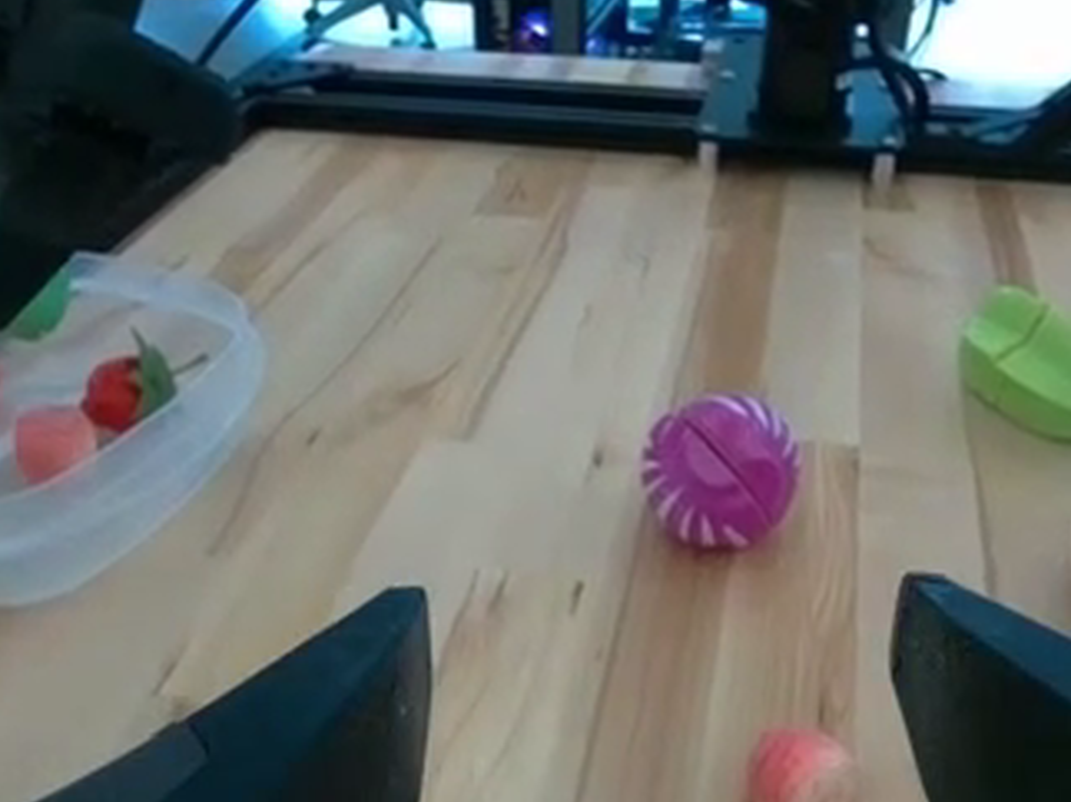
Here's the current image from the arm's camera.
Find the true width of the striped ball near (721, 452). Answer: about 53 millimeters
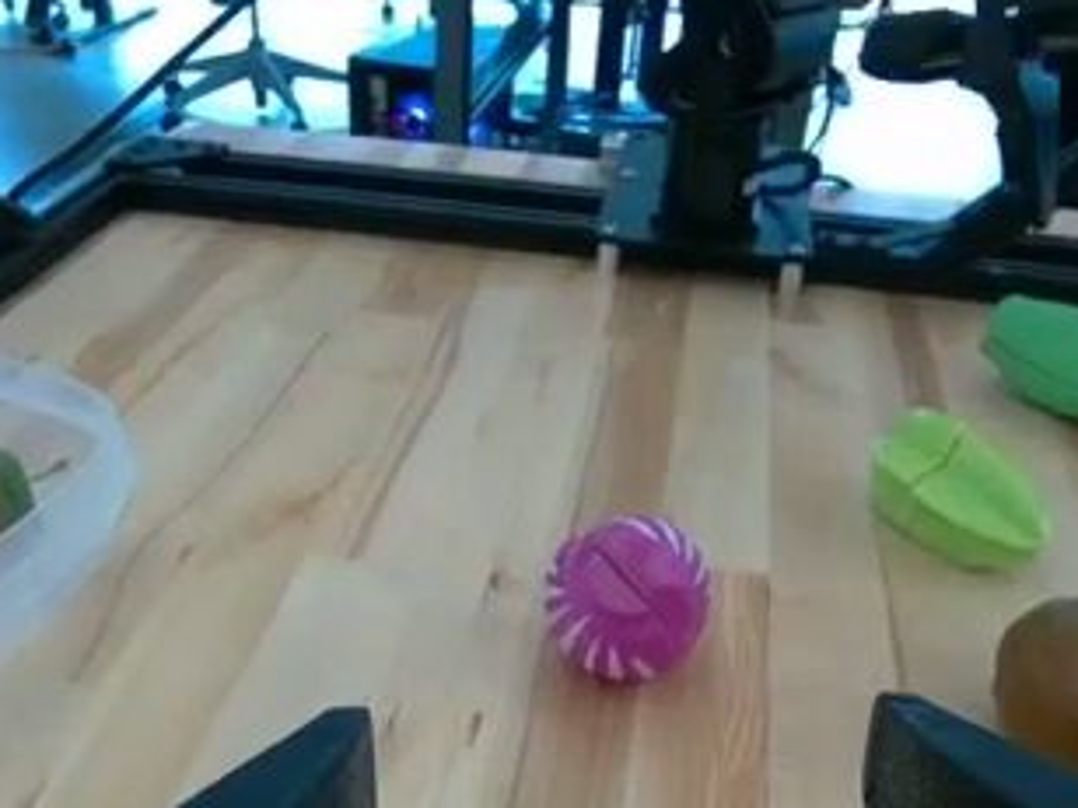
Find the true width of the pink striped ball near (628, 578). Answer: about 52 millimeters
